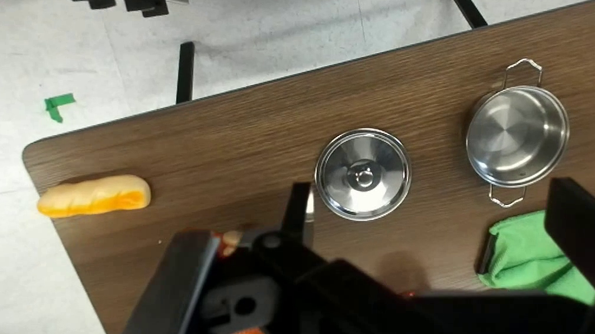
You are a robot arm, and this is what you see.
Prompt: I need the width of the toy bread.
(1) 1.9 cm
(2) 3.4 cm
(3) 10.8 cm
(4) 6.0 cm
Response: (2) 3.4 cm

Prompt: What's the as-the-crow-flies distance from the steel pot at (518, 137) to the cloth at (526, 249)?
(1) 28.8 cm
(2) 12.9 cm
(3) 19.3 cm
(4) 8.7 cm
Response: (2) 12.9 cm

